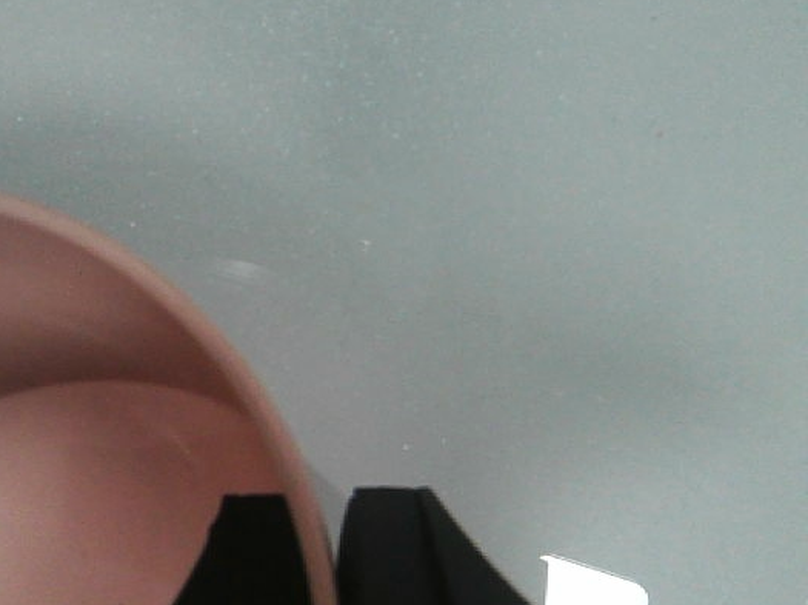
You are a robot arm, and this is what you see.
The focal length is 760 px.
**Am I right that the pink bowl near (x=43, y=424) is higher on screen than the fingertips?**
yes

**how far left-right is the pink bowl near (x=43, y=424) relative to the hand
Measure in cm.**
left 5.5 cm

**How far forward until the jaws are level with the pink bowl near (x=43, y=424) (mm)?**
34 mm

